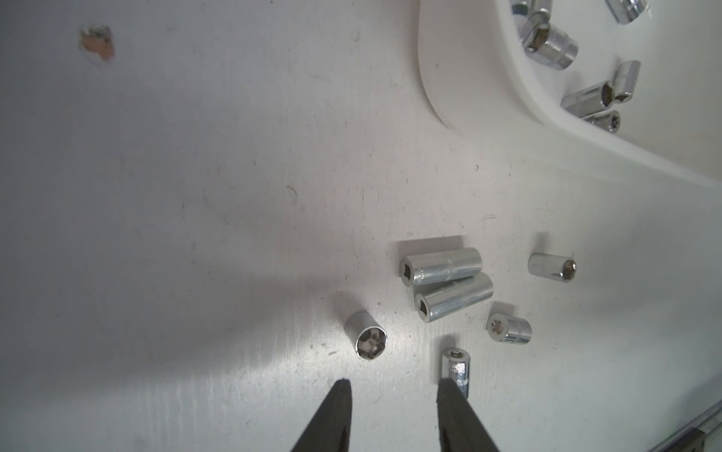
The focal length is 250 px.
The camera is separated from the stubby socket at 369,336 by 13.2 centimetres.
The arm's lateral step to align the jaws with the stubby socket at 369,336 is 0.4 centimetres to the left.
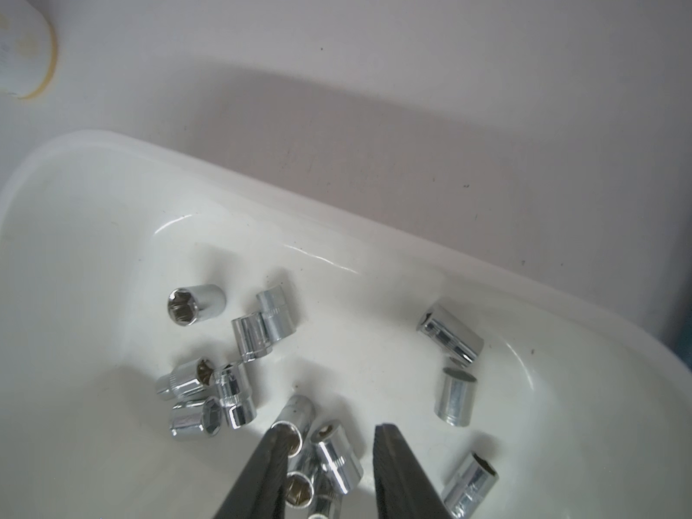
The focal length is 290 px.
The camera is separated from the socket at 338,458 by 14.2 centimetres.
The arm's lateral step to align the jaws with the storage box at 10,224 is 12.2 centimetres to the left.
